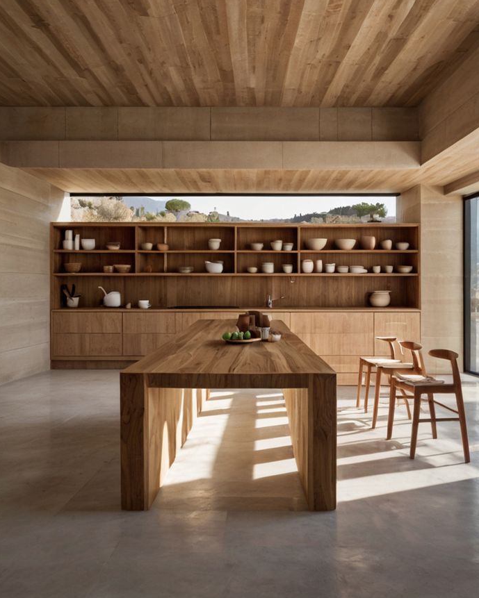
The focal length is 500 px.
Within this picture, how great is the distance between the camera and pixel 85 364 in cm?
730

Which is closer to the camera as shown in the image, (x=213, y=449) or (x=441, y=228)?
(x=213, y=449)

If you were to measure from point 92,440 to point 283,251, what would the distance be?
4331 mm

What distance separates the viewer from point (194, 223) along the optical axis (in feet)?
24.5

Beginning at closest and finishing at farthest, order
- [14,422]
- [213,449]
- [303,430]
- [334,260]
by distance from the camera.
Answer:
[303,430]
[213,449]
[14,422]
[334,260]

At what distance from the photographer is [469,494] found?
2.80 m

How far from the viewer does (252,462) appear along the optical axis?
3.31m

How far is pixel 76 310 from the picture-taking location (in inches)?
283

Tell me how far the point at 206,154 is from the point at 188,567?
4.95 metres

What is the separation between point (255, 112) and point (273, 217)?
213 cm

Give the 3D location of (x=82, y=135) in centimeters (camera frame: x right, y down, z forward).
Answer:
(-192, -200, 614)

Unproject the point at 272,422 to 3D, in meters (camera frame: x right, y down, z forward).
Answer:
(0.29, 1.06, 4.32)

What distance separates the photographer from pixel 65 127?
6.15m

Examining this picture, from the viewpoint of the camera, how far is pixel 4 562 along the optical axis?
209 centimetres

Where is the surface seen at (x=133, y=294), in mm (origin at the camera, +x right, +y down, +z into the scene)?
(-1644, -65, 7829)

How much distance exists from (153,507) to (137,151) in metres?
4.56

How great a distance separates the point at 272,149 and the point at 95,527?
4.79 meters

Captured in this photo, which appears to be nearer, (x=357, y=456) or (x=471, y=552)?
(x=471, y=552)

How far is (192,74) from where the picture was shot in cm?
513

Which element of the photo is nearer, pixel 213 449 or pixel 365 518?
pixel 365 518

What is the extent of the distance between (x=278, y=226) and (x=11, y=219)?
3.62 meters

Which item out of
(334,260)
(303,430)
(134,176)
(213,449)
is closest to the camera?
(303,430)

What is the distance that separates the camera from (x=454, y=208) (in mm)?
6973
